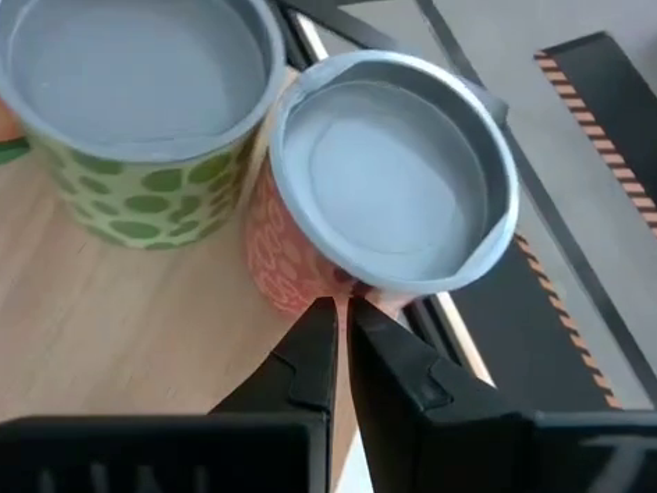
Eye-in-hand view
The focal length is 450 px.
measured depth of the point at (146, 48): 4.3 inches
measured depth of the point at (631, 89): 73.8 inches
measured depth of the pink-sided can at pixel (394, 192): 4.5 inches
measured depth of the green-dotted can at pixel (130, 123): 3.9 inches
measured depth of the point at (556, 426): 1.4 inches
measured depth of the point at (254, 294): 5.8 inches
